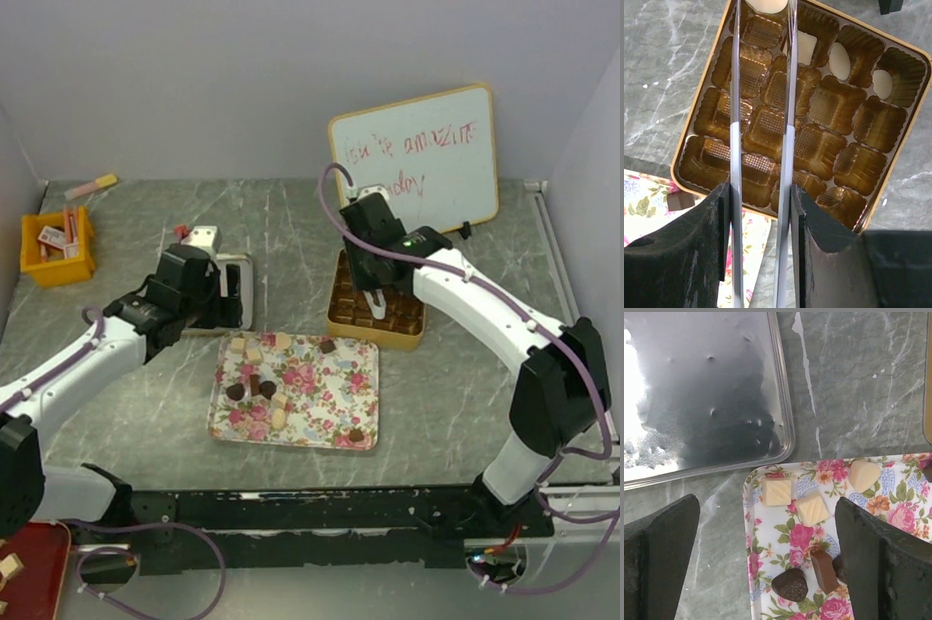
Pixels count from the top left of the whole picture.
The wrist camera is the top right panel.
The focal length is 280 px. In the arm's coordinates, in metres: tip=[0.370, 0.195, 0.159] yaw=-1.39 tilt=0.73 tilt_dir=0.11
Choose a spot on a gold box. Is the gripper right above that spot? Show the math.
Gold box: at (877, 122)
Going straight down, the gripper lands at: (761, 156)
Error right in the image ≈ 0.105 m
Error up in the image ≈ 0.033 m
Image right, in the arm's axes = (cos(yaw), sin(yaw)) = (cos(-1.39), sin(-1.39)) = (0.180, -0.984)
Image up, in the arm's axes = (-sin(yaw), cos(yaw)) = (0.984, 0.180)
Move = error right × image right + error up × image up = 0.105 × (0.180, -0.984) + 0.033 × (0.984, 0.180) = (0.051, -0.097) m
New position = tip + move = (0.370, 0.195) + (0.051, -0.097) = (0.421, 0.098) m
Distance to move = √(0.051² + (-0.097)²) = 0.110 m
Lined up (within 0.02 m)? 0.110 ≥ 0.02, so no
